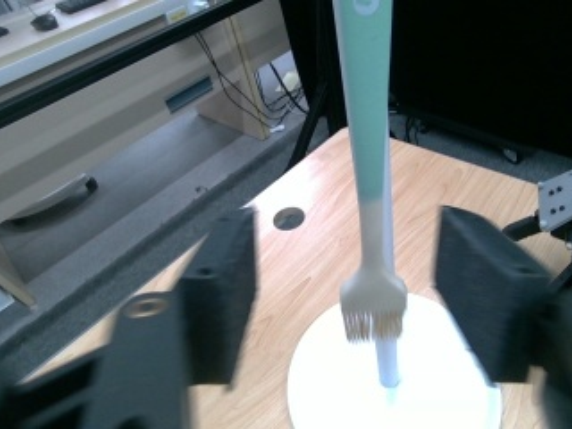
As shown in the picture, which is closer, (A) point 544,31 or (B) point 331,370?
(B) point 331,370

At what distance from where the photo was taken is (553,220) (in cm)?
31.6

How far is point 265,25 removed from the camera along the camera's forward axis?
5.319ft

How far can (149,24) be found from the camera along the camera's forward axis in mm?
1282

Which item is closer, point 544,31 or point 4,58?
point 544,31

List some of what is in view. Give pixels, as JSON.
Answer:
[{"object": "brush", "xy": [370, 161]}]

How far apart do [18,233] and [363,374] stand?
72.88 inches

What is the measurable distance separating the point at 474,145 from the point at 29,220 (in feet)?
6.514

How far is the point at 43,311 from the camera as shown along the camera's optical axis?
1.385 metres

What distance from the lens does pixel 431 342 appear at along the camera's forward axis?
1.317ft

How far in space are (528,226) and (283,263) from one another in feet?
0.987

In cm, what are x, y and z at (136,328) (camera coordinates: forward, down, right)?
(6.3, 1.8, -2.4)

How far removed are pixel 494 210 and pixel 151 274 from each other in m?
1.204

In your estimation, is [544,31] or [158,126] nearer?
[544,31]

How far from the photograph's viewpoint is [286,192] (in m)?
0.639

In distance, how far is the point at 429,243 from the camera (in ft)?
1.642

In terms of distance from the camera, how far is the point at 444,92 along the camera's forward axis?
140.6 centimetres

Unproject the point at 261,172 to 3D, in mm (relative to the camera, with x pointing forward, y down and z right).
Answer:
(1701, -182, -103)
